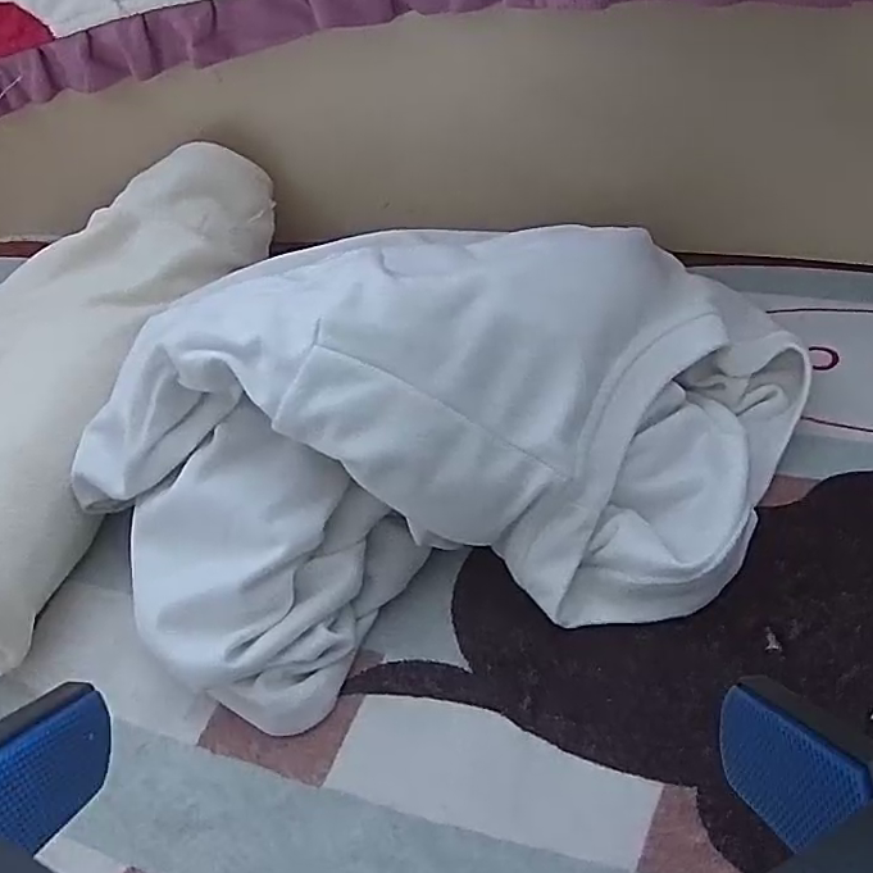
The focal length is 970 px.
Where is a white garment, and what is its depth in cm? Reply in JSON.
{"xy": [565, 401], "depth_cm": 39.4}
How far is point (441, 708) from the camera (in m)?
0.40
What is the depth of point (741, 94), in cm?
47.2
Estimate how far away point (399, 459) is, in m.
0.38
